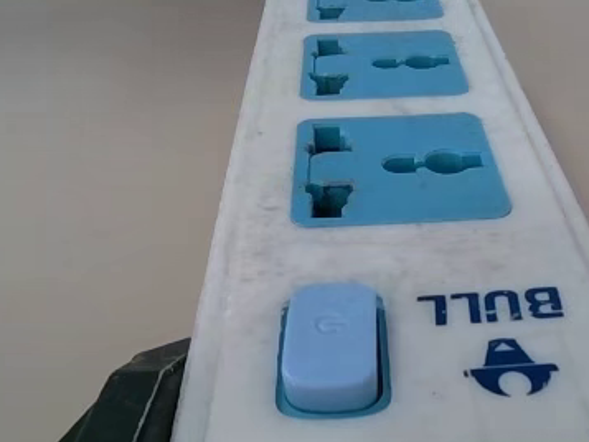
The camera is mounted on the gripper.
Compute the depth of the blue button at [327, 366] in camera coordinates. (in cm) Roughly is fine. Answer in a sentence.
In camera coordinates, the blue button at [327, 366] has a depth of 7 cm.
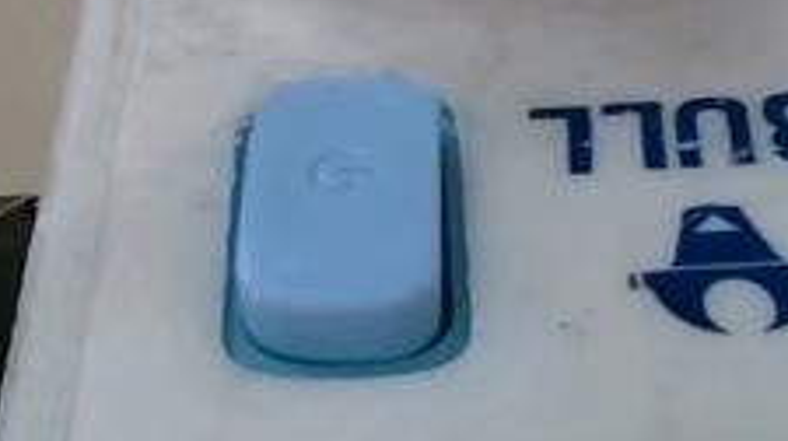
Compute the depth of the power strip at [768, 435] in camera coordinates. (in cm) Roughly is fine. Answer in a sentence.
In camera coordinates, the power strip at [768, 435] has a depth of 7 cm.
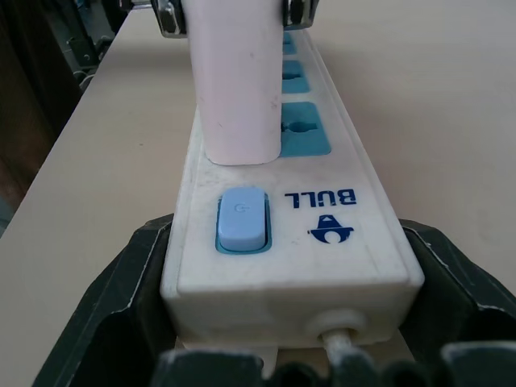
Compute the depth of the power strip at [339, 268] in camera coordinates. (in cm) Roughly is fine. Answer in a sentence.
In camera coordinates, the power strip at [339, 268] has a depth of 7 cm.
